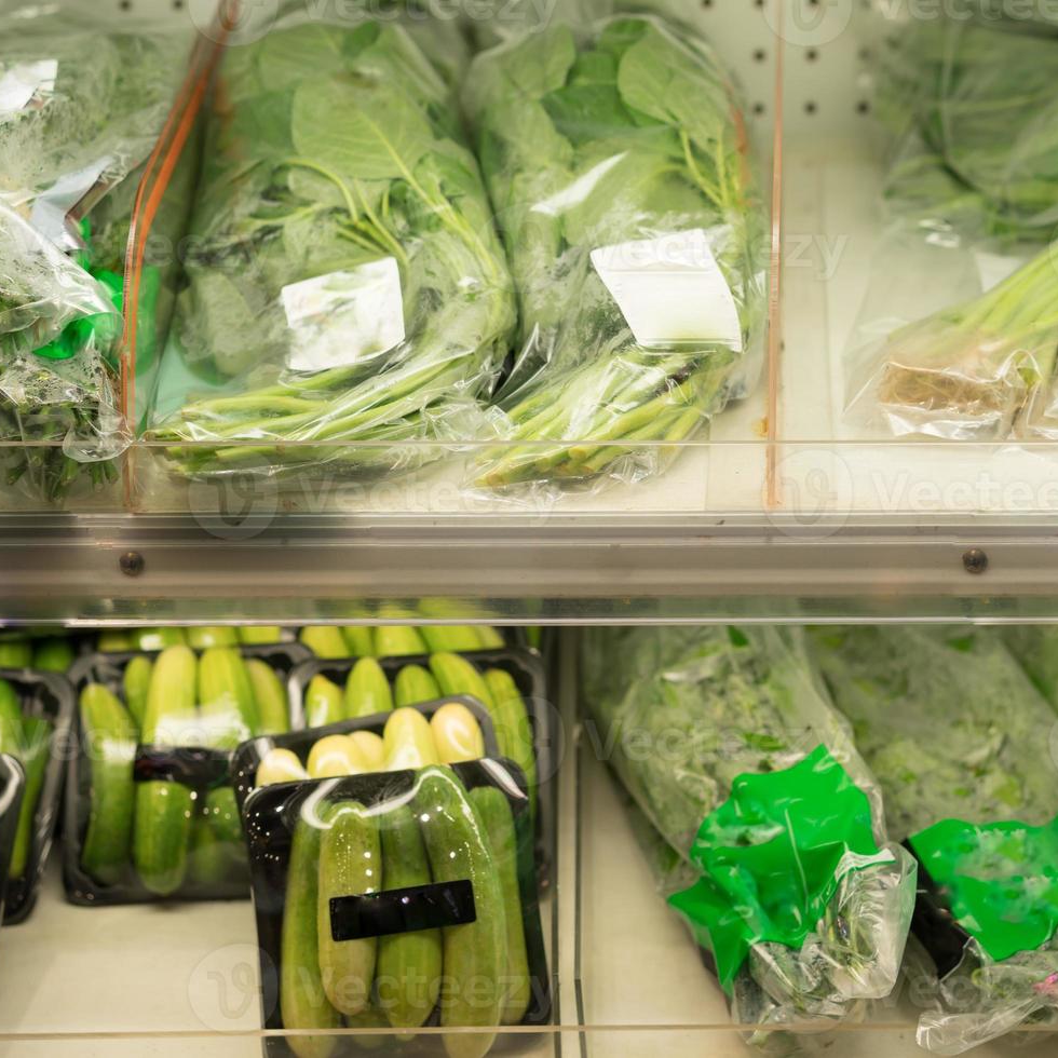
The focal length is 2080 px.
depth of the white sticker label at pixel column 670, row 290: 1.33 m
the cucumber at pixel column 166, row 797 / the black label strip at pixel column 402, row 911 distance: 0.23 m
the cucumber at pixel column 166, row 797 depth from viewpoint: 1.44 m
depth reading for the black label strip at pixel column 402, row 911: 1.30 m
